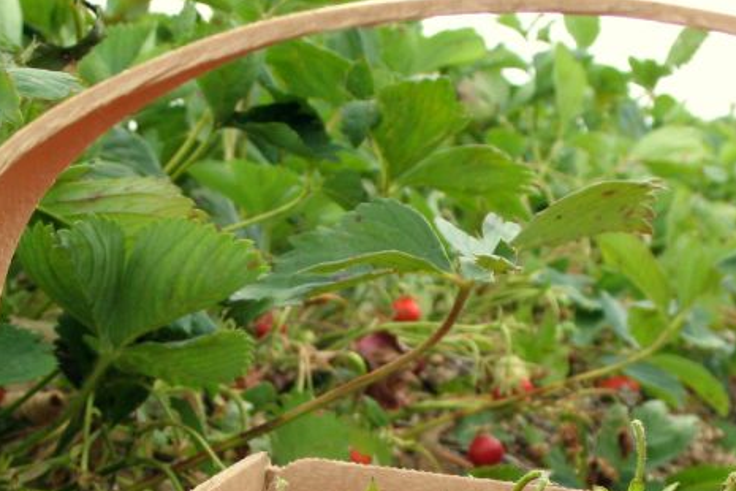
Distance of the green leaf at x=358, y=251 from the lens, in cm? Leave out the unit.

55.1

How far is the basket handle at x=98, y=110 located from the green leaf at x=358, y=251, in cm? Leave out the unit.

12.5

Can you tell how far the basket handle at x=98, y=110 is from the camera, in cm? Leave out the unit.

43.6

